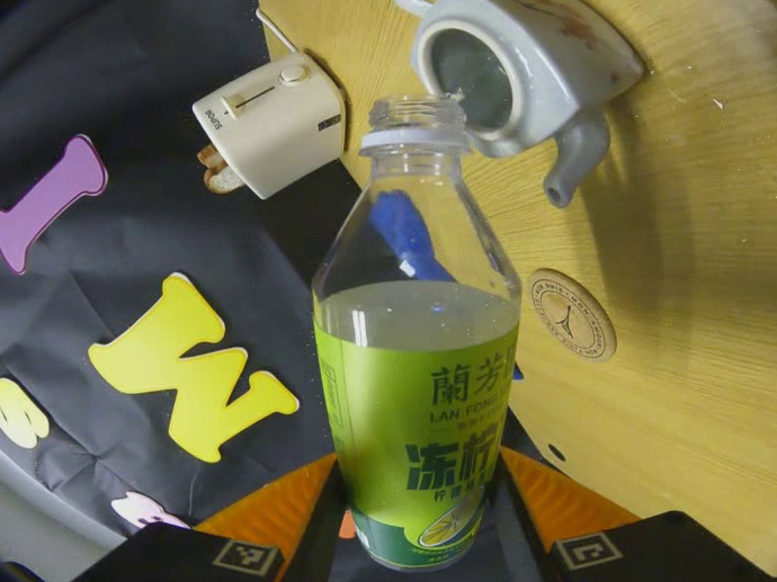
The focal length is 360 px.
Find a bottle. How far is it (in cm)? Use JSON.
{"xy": [414, 285], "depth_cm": 8.3}
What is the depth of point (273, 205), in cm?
49.2
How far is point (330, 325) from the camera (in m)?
0.09
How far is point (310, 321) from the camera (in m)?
0.55
